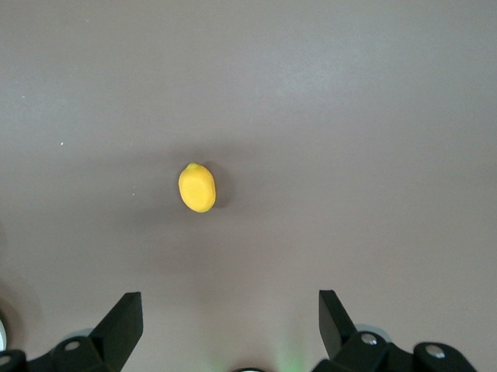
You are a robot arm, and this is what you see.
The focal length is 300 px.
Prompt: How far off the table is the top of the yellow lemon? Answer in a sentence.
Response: The top of the yellow lemon is 5.7 cm above the table.

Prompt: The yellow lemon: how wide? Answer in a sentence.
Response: The real width of the yellow lemon is roughly 6.2 cm.

